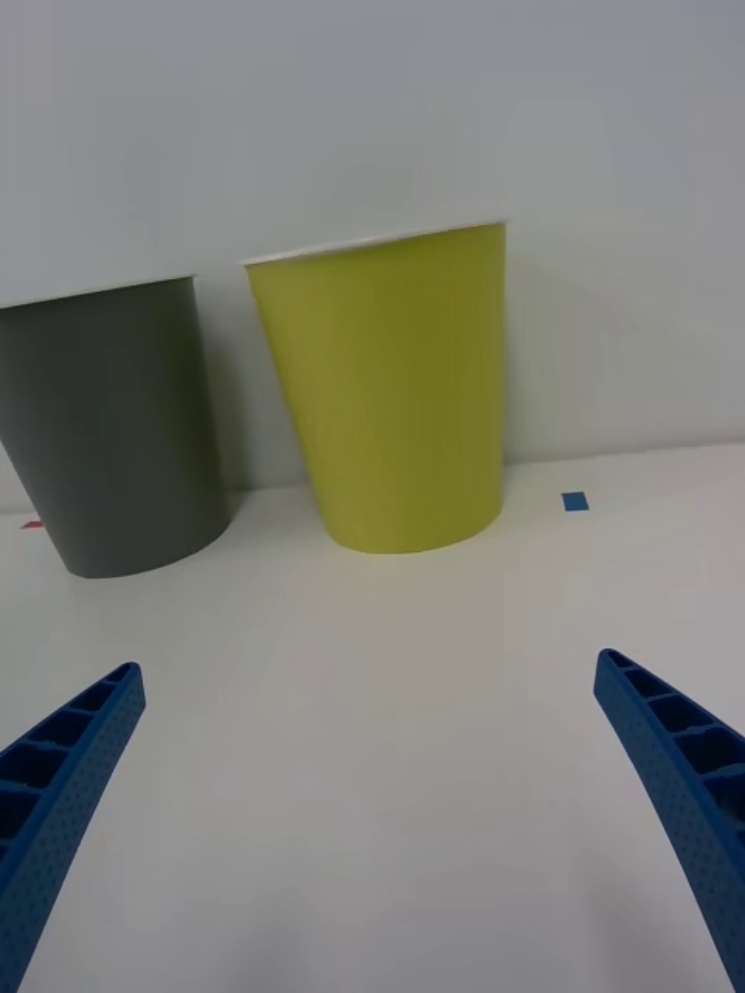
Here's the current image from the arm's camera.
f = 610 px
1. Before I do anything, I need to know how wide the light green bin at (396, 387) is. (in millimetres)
Around 171mm.
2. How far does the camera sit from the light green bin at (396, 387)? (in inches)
Around 16.8in.
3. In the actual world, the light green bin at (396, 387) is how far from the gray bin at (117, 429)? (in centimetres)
Around 22.4cm.
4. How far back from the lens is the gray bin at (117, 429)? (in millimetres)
Around 477mm.
